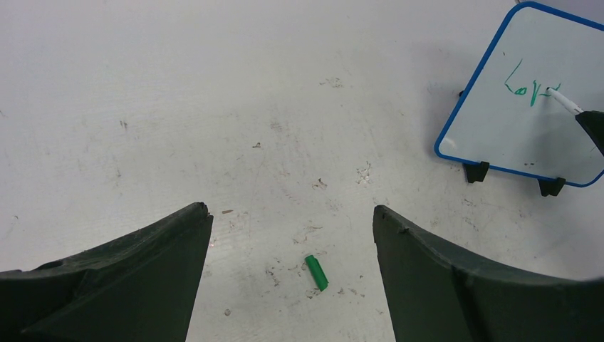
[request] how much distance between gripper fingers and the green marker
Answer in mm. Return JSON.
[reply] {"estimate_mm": 235}
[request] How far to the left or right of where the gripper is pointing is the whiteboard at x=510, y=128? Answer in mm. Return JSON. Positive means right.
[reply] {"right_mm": 299}
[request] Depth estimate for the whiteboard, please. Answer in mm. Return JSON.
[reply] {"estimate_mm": 431}
